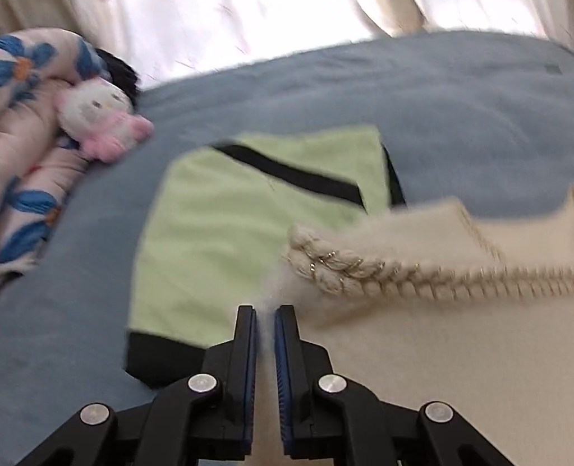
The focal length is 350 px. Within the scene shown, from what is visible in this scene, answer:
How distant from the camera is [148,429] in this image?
58 millimetres

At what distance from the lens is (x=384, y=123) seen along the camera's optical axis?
49.6cm

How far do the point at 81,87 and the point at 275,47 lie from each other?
62.5 cm

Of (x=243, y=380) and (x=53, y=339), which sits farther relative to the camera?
(x=53, y=339)

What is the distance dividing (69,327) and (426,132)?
528 mm

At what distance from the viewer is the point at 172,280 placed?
0.966ft

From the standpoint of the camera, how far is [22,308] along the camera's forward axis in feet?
1.198

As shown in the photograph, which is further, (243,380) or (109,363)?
(109,363)

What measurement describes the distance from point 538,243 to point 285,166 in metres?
0.284

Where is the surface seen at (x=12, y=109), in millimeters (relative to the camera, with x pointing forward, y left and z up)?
(440, 475, 219)

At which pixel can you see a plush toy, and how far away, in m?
[97, 119], 0.572 m

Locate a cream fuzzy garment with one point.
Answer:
(484, 354)

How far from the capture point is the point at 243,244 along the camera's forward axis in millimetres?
312

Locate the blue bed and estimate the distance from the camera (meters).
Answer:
(456, 113), 0.481 meters

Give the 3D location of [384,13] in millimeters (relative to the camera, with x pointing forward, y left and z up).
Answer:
(884, -310, 667)

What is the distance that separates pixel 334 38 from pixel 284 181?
82.4cm

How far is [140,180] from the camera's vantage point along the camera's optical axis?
1.740ft

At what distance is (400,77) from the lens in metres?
0.627

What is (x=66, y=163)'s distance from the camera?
21.94 inches

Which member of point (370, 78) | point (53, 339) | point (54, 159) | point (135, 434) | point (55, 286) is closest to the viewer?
point (135, 434)
